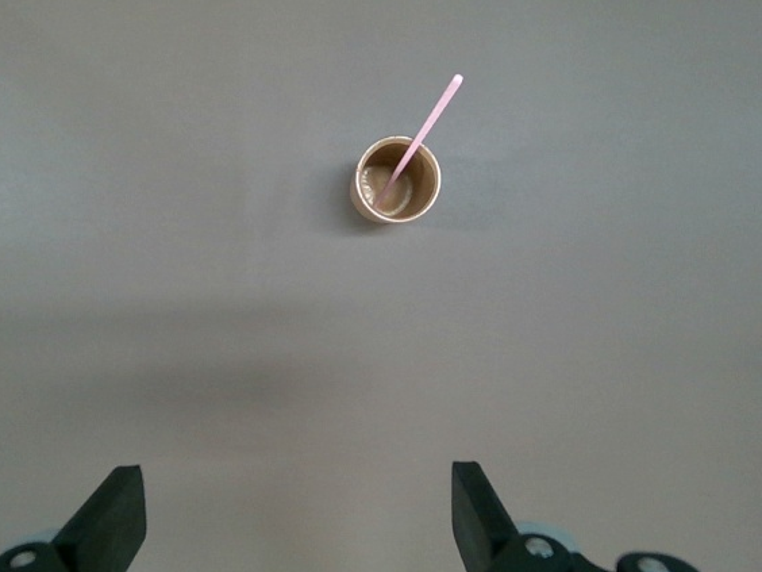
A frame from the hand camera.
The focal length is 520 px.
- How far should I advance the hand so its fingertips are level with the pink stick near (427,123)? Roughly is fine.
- ~33 cm
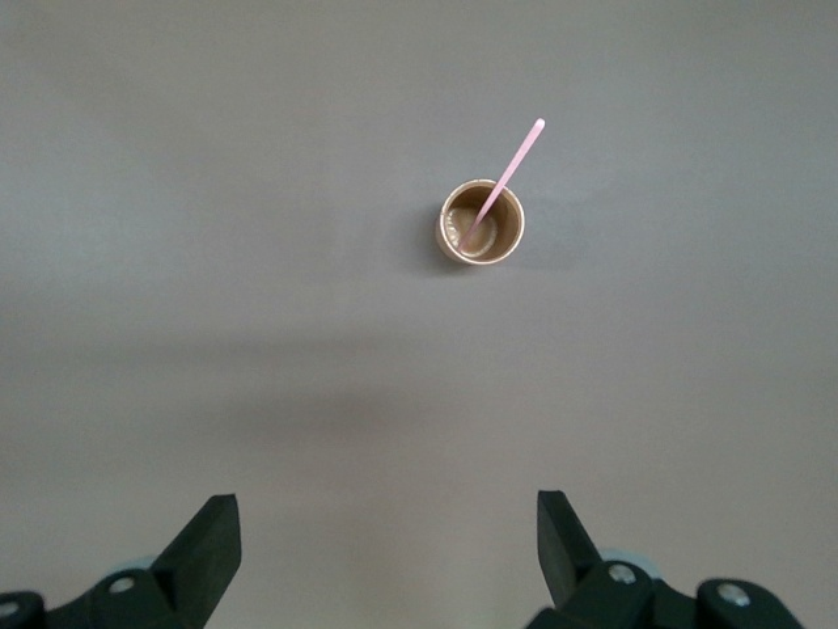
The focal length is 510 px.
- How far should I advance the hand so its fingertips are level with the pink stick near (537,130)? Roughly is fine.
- ~28 cm
